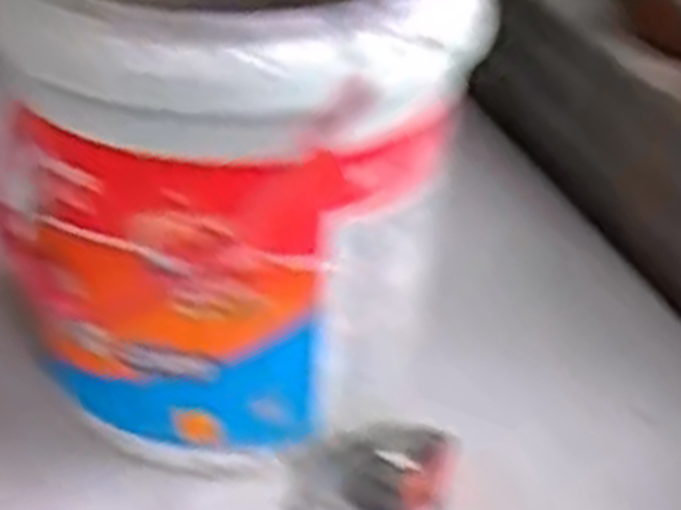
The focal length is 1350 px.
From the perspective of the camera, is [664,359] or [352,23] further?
[664,359]

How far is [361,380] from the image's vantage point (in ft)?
2.913

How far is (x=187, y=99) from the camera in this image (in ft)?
2.378

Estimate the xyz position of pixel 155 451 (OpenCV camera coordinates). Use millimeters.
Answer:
(-123, 131, 895)

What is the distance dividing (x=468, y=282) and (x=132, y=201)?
9.42 inches

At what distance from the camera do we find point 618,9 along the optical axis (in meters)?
1.254

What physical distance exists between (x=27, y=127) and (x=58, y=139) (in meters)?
0.050

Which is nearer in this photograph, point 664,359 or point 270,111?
point 270,111

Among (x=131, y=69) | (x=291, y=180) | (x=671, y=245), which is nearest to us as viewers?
(x=131, y=69)

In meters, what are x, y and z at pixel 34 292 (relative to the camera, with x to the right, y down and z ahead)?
(-0.204, 0.025, 0.895)

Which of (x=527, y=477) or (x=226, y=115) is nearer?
(x=226, y=115)

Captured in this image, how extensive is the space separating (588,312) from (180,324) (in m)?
0.283

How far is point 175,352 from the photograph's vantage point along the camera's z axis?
858 millimetres

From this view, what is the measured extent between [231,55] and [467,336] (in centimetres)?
27.8

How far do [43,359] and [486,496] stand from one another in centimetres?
31.3

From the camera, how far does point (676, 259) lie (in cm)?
98.5

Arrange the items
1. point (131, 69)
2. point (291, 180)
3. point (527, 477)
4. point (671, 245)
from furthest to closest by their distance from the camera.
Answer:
point (671, 245), point (527, 477), point (291, 180), point (131, 69)

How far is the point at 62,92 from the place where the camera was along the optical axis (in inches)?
29.40

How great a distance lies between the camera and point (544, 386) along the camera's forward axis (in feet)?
2.933

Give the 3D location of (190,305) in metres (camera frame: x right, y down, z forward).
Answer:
(-0.092, 0.031, 0.830)

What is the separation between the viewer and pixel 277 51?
28.55 inches

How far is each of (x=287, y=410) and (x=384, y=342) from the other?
81 millimetres

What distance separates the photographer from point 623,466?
2.889ft
